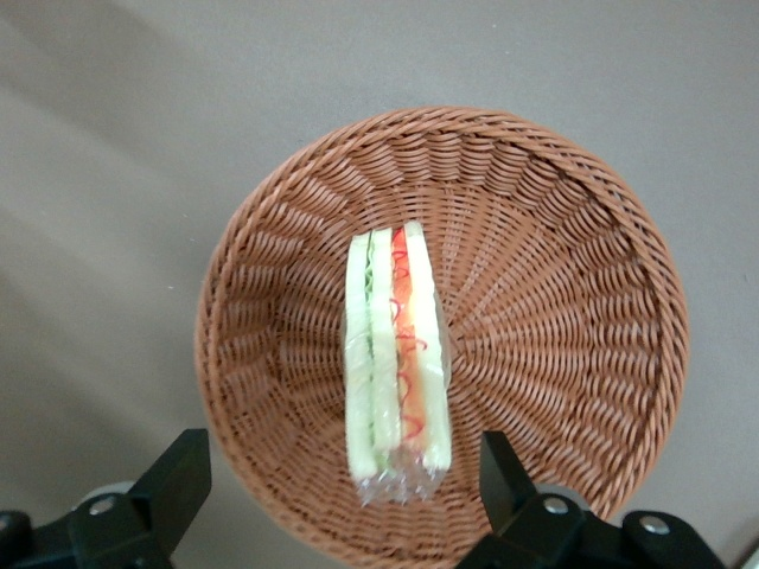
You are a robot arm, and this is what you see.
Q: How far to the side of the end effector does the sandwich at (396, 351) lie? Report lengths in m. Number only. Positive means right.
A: 0.020
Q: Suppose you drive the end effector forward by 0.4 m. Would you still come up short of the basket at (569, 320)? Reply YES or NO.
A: NO
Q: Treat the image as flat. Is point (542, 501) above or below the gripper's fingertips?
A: below
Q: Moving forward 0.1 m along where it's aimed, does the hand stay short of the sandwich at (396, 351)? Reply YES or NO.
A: NO
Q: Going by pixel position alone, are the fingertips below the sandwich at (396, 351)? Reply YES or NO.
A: YES
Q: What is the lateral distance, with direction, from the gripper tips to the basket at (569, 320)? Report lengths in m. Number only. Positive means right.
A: 0.138
